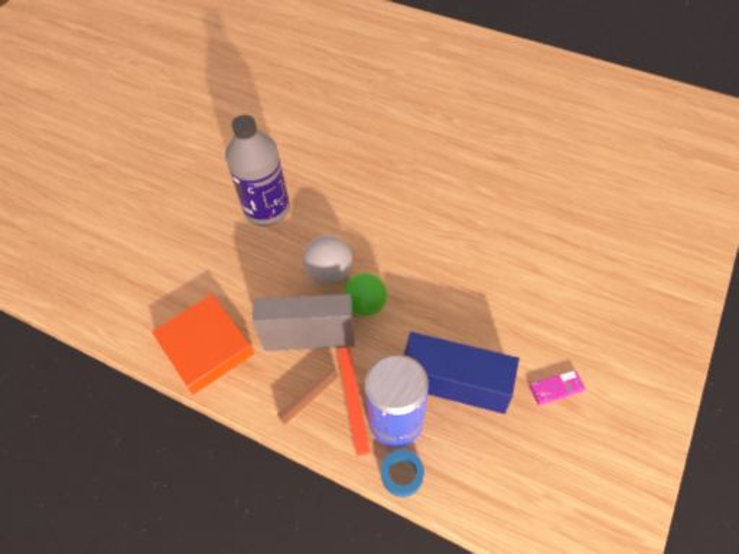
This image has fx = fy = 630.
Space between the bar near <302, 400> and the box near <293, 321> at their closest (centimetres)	3.4
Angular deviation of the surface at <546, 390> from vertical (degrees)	90
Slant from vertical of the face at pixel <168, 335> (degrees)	90
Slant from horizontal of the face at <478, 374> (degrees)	0
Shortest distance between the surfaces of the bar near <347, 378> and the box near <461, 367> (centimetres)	5.1
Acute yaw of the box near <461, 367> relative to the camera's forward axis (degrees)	71
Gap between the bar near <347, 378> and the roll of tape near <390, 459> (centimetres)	2.0
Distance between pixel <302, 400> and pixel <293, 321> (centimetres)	9.6
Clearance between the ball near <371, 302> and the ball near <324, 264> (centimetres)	1.1
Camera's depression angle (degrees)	58
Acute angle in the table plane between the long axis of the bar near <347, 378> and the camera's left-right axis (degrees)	79
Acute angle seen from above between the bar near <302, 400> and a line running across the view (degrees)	44
